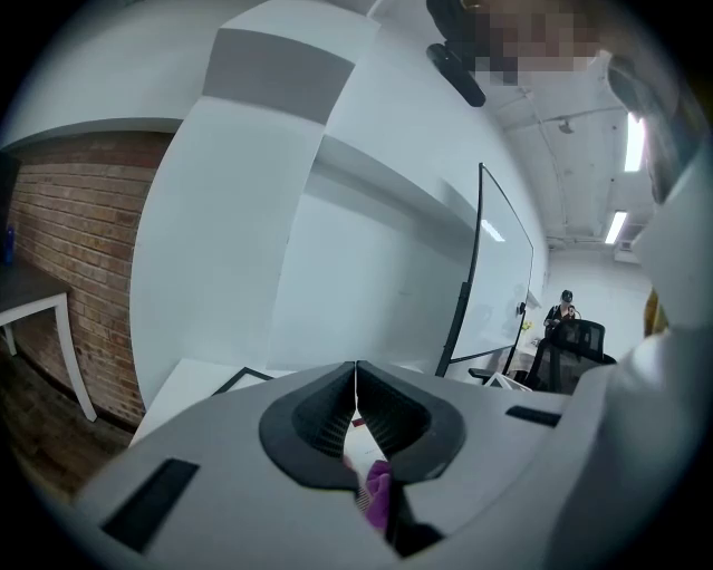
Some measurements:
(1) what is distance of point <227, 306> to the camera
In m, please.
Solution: Maybe 0.347 m.
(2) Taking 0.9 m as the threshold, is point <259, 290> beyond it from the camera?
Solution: No
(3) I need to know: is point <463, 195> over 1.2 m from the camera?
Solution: No
